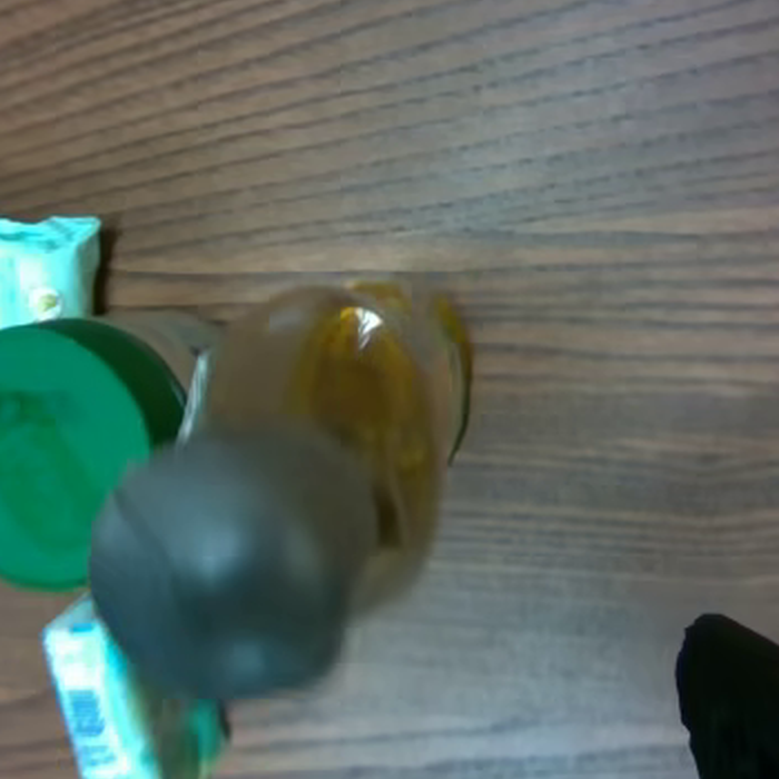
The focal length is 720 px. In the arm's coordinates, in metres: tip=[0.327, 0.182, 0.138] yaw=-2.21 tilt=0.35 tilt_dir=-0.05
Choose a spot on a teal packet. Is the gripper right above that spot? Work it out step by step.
Teal packet: pixel (150, 735)
Spot straight below the gripper: (332, 649)
Gap right in the picture ≈ -0.079 m
Gap up in the picture ≈ -0.091 m
Picture right, in the arm's axes = (cos(yaw), sin(yaw)) = (cos(-2.21), sin(-2.21)) = (-0.597, -0.803)
Picture up, in the arm's axes = (-sin(yaw), cos(yaw)) = (0.803, -0.597)
Move = gap right * picture right + gap up * picture up = -0.079 * (-0.597, -0.803) + (-0.091) * (0.803, -0.597) = (-0.026, 0.118) m
New position = tip + move = (0.327, 0.182) + (-0.026, 0.118) = (0.301, 0.300) m
Distance to move = sqrt((-0.026)^2 + 0.118^2) = 0.121 m
Lined up (within 0.02 m)? 0.121 >= 0.02, so no
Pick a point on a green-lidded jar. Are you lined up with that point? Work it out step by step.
Green-lidded jar: pixel (56, 399)
Spot straight below the gripper: (332, 649)
Gap right in the picture ≈ -0.080 m
Gap up in the picture ≈ 0.020 m
Picture right, in the arm's axes = (cos(yaw), sin(yaw)) = (cos(-2.21), sin(-2.21)) = (-0.597, -0.803)
Picture up, in the arm's axes = (-sin(yaw), cos(yaw)) = (0.803, -0.597)
Move = gap right * picture right + gap up * picture up = -0.080 * (-0.597, -0.803) + 0.020 * (0.803, -0.597) = (0.064, 0.052) m
New position = tip + move = (0.327, 0.182) + (0.064, 0.052) = (0.391, 0.234) m
Distance to move = sqrt(0.064^2 + 0.052^2) = 0.082 m
Lined up (within 0.02 m)? 0.082 >= 0.02, so no
